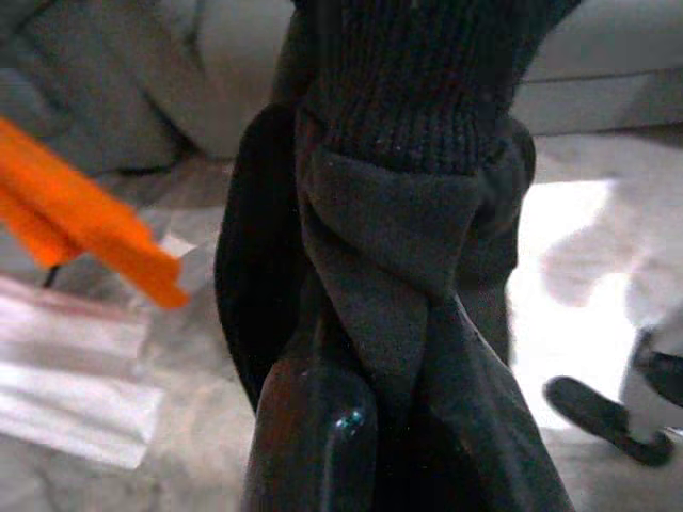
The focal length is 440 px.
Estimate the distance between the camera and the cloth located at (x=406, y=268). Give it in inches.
2 inches
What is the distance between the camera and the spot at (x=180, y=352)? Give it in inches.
34 inches
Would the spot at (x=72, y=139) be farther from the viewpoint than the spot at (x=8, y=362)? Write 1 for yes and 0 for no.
1
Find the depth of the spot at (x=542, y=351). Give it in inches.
30 inches
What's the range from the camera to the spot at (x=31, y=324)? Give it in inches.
22 inches
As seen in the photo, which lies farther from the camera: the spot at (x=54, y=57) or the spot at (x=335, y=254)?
The spot at (x=54, y=57)
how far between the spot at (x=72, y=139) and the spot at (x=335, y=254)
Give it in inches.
43 inches
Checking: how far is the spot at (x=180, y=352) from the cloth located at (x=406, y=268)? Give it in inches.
35 inches
